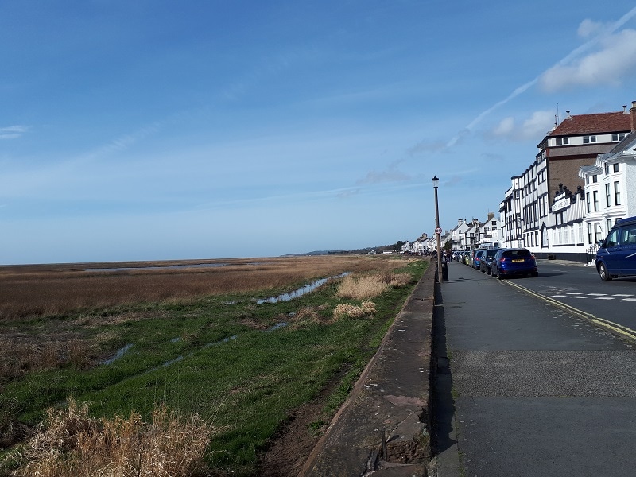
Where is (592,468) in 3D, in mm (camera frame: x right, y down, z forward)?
(1980, 1659, 4094)

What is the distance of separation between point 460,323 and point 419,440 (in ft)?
27.6

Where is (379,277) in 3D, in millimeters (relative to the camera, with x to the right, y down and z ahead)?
(3226, 2060, 29734)

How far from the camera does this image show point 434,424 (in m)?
5.25

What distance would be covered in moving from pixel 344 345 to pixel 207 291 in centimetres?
2422

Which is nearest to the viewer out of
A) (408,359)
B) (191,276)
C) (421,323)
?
(408,359)

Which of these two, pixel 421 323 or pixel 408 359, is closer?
pixel 408 359

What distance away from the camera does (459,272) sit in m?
40.9

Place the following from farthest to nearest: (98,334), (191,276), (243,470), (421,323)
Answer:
(191,276)
(98,334)
(421,323)
(243,470)

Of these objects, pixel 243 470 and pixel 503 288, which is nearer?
pixel 243 470

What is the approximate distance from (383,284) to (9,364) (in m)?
16.7

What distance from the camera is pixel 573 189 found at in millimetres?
69000

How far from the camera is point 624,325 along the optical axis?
35.2 ft

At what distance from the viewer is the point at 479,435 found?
16.1 feet

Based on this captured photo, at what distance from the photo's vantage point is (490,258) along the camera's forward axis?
35625 mm

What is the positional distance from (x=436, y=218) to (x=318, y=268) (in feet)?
150

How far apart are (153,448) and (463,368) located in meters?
4.82

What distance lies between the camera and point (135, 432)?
4.86m

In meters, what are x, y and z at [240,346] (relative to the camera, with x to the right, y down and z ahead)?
(-1.85, 2.57, 13.55)

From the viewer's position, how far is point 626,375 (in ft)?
22.2

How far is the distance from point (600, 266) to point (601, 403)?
62.7 ft

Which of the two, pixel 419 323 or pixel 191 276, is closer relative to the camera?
pixel 419 323

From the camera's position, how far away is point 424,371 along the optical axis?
6.64 m
